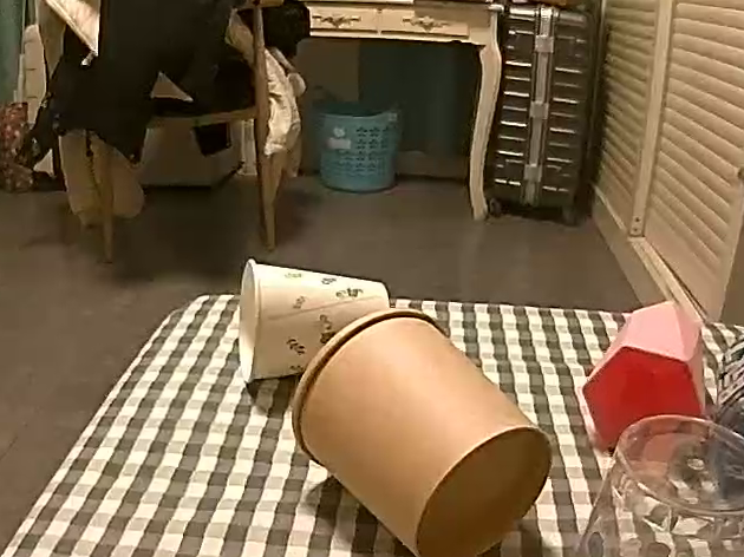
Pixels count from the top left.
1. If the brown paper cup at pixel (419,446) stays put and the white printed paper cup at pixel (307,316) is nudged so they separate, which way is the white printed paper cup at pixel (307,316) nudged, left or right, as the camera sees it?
left
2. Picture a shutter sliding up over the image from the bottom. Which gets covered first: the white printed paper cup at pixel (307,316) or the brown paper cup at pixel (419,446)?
the brown paper cup
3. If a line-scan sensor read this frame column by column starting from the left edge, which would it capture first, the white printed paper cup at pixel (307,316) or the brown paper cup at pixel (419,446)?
the white printed paper cup
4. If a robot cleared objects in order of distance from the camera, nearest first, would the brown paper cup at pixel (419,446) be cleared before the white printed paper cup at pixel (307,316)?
yes
